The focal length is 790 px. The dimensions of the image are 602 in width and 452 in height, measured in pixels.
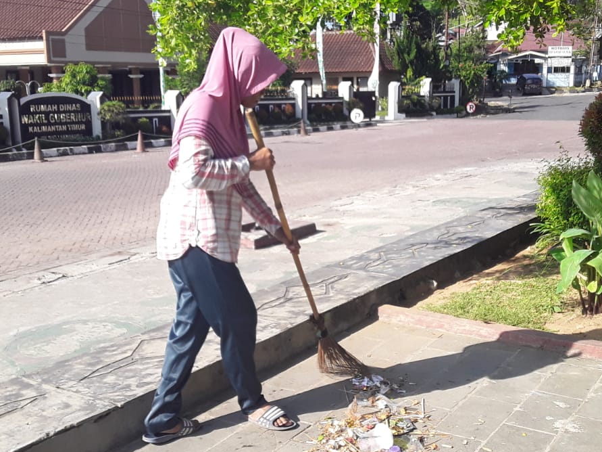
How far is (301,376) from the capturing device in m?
4.56

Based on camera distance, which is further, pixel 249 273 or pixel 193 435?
pixel 249 273

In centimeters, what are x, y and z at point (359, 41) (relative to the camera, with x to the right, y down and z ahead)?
(359, -1118, 4819)

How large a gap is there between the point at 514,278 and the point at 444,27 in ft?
158

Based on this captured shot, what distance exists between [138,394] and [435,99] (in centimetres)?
3746

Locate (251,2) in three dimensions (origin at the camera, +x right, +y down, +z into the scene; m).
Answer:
(-0.41, -1.86, 6.68)

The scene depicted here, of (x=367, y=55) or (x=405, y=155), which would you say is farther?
(x=367, y=55)

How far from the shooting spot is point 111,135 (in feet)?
78.3

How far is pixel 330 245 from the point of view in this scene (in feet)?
25.3

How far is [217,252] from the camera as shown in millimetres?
3549

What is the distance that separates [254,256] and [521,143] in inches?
597

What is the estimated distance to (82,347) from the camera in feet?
15.8

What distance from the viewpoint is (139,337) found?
4.74m

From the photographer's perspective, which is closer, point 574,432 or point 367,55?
point 574,432

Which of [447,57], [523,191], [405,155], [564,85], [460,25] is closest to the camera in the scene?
[523,191]

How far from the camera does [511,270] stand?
690 cm

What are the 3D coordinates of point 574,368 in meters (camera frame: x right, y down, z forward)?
(1.61, 0.83, 4.52)

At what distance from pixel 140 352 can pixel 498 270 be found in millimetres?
3663

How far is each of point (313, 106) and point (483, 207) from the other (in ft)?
77.7

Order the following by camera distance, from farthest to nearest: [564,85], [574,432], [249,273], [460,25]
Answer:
[564,85]
[460,25]
[249,273]
[574,432]

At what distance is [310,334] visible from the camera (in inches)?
197

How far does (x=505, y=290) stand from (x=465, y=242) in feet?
3.35

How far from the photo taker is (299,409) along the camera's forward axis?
161 inches
